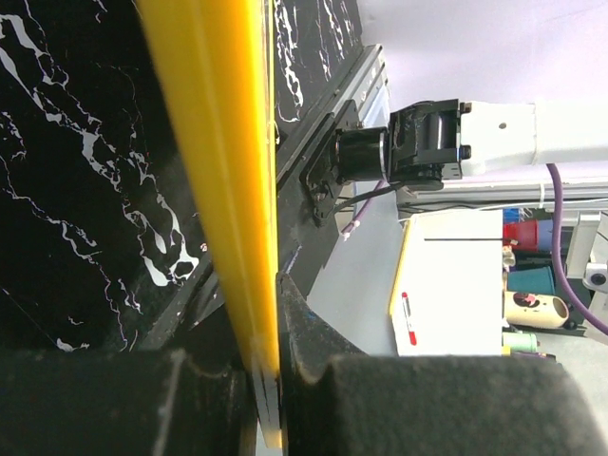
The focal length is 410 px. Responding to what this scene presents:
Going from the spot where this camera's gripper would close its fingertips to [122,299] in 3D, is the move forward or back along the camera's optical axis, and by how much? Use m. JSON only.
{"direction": "forward", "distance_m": 0.071}

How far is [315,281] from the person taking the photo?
0.46 m

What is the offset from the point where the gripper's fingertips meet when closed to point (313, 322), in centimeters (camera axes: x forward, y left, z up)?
(-5.0, -1.6, -0.3)

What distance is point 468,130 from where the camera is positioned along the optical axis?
41.3cm

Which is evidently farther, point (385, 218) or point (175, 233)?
point (385, 218)

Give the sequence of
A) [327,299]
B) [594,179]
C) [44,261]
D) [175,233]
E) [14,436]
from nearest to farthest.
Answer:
[14,436], [44,261], [175,233], [327,299], [594,179]

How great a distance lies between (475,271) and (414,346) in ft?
8.34

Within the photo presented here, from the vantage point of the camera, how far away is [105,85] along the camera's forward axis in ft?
0.69

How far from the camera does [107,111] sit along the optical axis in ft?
0.69

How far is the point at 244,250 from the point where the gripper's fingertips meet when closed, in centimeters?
9.3

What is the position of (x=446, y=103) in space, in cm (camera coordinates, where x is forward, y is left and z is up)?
(42.3, -14.1, 12.5)

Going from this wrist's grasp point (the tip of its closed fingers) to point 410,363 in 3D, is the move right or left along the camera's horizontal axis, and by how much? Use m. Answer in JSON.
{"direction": "right", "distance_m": 0.023}

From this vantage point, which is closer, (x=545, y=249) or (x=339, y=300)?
(x=339, y=300)

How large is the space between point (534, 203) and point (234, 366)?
805 mm

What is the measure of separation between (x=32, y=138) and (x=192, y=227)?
4.58 inches

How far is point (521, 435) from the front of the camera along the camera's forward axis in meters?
0.03

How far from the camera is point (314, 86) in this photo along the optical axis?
467mm

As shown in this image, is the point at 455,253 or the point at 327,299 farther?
the point at 455,253

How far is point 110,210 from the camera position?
0.21 m

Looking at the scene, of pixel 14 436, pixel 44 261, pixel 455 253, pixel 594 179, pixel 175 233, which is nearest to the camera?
pixel 14 436

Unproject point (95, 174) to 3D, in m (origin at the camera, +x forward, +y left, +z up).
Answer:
(0.204, 0.108, 0.028)

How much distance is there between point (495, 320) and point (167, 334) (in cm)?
299.2

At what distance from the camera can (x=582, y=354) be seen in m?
2.83

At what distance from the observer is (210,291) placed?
286 millimetres

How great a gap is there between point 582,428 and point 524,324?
10.864 feet

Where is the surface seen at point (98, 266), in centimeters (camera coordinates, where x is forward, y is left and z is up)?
(20.5, 10.7, -2.0)

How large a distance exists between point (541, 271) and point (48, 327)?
11.365 feet
